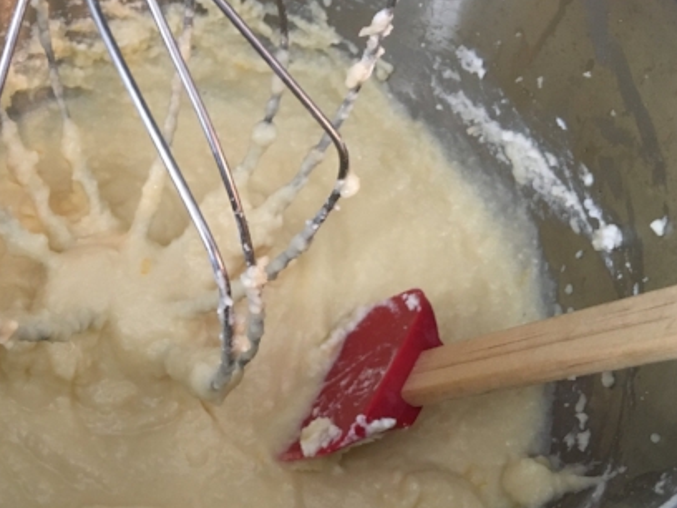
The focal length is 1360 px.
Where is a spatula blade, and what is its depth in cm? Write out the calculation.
Location: (369, 379)
Opposite edges: (297, 460), (425, 297)
Size in the image = √((425 - 297)² + (460 - 297)²) = 207 px
Real size ≈ 5.5 cm
Depth = focal length · real size / size in the image = 1360 · 5.5 / 207 = 36.1 cm
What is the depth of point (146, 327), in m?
0.379
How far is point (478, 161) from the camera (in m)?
0.419
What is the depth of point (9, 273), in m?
0.398
